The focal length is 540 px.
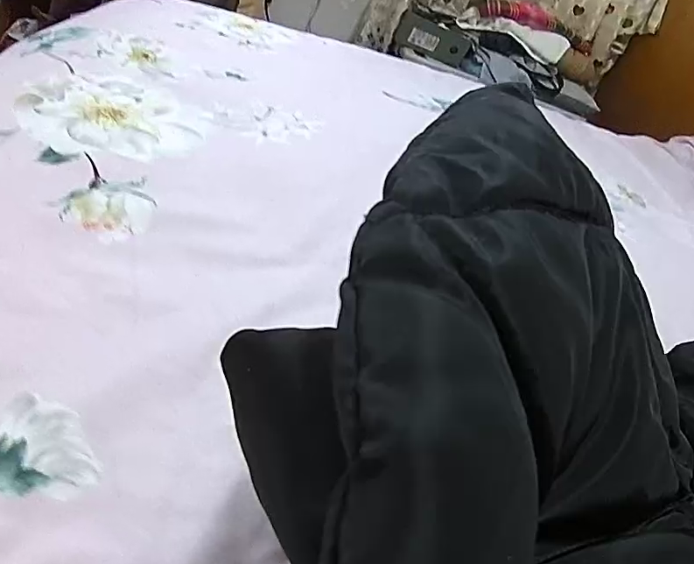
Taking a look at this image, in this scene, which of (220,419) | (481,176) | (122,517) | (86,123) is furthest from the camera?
(86,123)

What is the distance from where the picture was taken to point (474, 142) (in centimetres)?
12.8

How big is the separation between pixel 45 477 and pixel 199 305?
155 mm

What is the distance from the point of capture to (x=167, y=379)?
11.49 inches

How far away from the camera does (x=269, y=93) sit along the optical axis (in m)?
0.671

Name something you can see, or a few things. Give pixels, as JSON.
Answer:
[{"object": "black quilted jacket", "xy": [498, 355]}]

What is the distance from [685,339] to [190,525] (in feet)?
1.789

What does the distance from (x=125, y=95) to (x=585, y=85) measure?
1634 mm

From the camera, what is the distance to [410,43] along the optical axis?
1596 millimetres

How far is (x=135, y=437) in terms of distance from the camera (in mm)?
256

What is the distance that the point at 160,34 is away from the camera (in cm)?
74.2

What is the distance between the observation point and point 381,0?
1.655m

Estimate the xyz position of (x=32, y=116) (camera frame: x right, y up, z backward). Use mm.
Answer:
(-299, 170, -434)

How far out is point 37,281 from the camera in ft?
1.002

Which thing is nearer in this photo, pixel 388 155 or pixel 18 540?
pixel 18 540

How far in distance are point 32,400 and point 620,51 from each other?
2.112 m

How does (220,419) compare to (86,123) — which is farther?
(86,123)

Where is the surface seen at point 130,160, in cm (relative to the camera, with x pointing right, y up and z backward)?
(-19.0, 11.3, -44.2)
